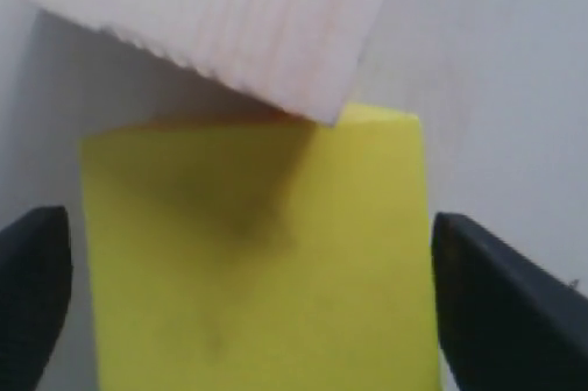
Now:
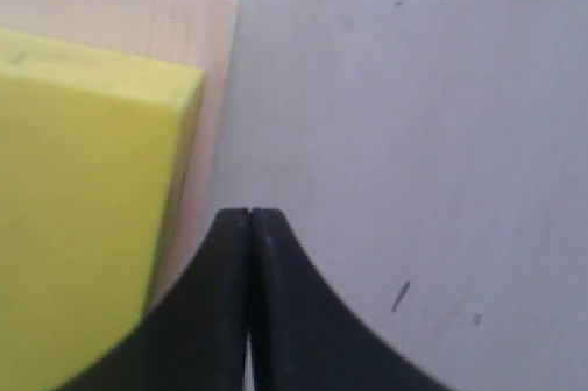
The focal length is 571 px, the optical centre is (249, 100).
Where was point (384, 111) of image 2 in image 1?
[584, 13]
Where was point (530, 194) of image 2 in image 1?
out of view
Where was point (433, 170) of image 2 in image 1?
out of view
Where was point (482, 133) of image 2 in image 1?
out of view
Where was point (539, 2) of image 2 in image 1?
out of view
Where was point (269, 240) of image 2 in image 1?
on the gripper
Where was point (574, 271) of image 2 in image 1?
out of view
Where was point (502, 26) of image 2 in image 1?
out of view
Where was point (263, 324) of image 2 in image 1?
on the gripper
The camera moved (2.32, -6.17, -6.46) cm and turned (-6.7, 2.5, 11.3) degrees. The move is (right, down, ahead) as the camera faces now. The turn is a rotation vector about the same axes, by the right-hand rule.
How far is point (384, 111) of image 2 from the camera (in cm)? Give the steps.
Match in image 1: (584, 13)
Lens distortion: small
Without the rotation = (584, 13) rotated by (6.7, -2.5, -11.3) degrees = (531, -116)
Disparity in y = -116 - 111 = -227 px
Pixels from centre = -116 - 100 = -216 px
Depth = (focal length * move down - pixels from centre * move ahead) / disparity = (571 * (-6.17) - (-216) * (-6.46)) / (-227) = (-3523.07 - 1395.36) / (-227) = -4918.43 / (-227) = 21.7 cm
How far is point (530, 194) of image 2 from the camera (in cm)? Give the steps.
Match in image 1: out of view, so can't triangulate
Depth: about 22.3 cm
